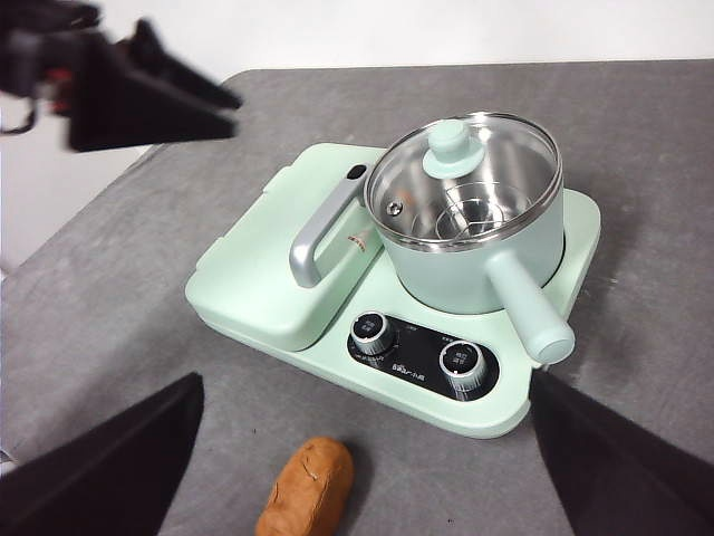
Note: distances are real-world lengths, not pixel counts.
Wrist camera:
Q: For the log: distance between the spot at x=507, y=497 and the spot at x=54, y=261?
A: Approx. 74.8 centimeters
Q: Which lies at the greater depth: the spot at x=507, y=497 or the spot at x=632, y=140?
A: The spot at x=632, y=140
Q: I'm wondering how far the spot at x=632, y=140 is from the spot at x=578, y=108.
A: Approx. 9.2 centimeters
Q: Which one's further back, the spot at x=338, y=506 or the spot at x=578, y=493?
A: The spot at x=338, y=506
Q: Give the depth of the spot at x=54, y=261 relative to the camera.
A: Approx. 79.3 centimeters
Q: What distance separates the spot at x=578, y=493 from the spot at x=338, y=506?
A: Approx. 33.2 centimeters
